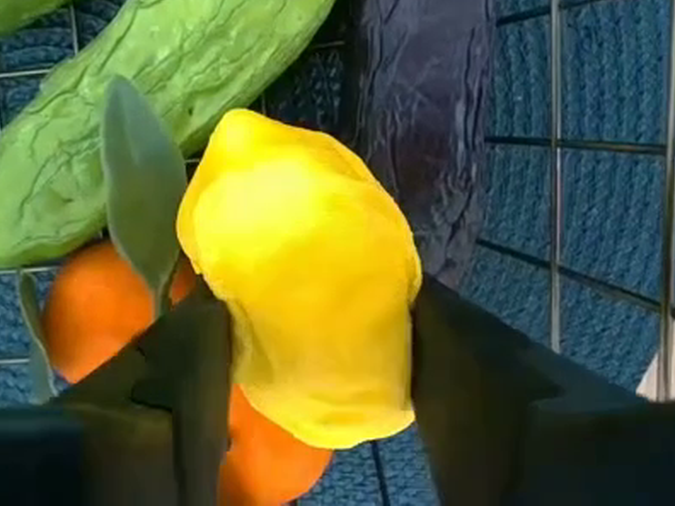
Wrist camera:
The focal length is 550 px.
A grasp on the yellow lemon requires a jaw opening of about 0.03 m.
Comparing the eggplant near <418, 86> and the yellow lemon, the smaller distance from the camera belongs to the yellow lemon.
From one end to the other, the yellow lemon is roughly 0.06 m.
